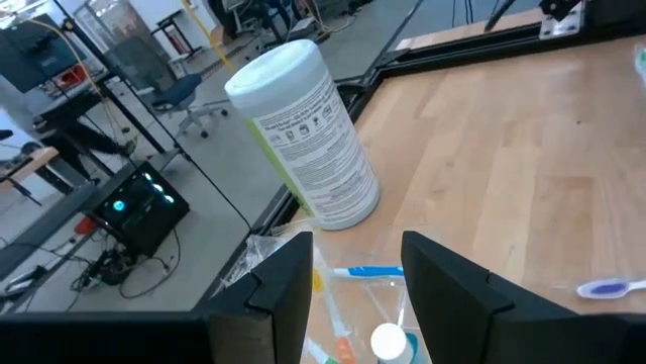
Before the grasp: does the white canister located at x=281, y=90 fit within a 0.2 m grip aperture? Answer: yes
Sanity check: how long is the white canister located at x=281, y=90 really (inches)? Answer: 8.8 in
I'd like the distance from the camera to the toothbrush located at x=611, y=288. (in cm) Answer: 24.6 cm
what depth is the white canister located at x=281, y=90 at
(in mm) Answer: 304 mm
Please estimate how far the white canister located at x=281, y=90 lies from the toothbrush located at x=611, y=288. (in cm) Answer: 31.3 cm
